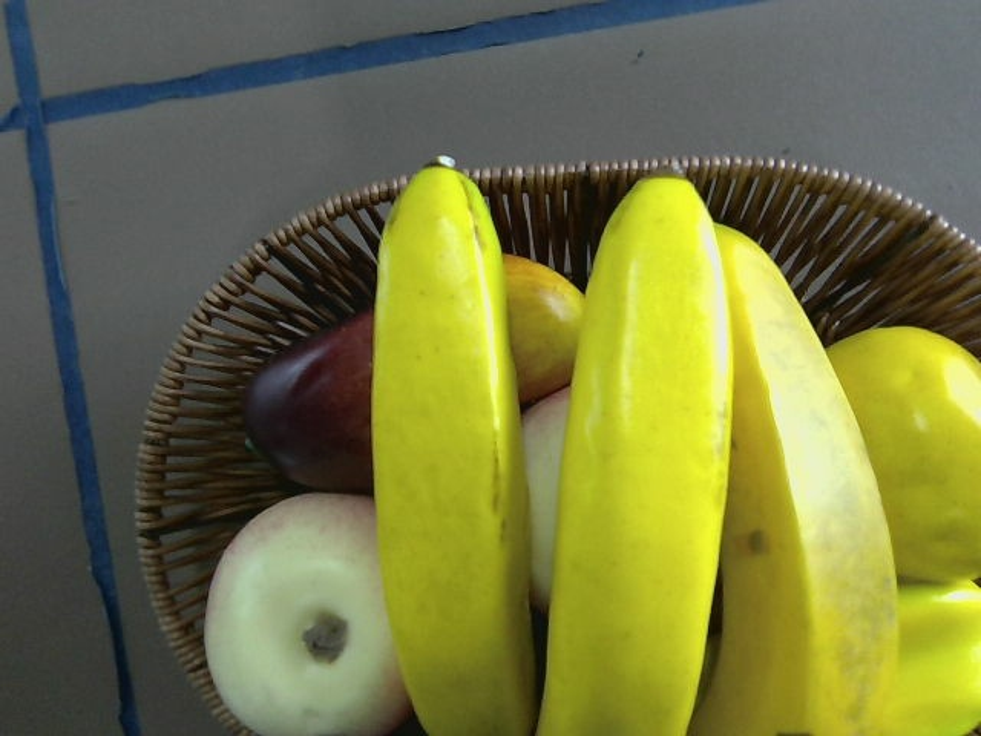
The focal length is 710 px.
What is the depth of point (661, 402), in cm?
16.6
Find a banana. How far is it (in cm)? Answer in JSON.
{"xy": [451, 489], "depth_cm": 17.7}
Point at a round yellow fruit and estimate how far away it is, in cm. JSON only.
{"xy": [911, 382], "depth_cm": 19.8}
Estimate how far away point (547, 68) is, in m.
0.268
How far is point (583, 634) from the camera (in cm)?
16.7
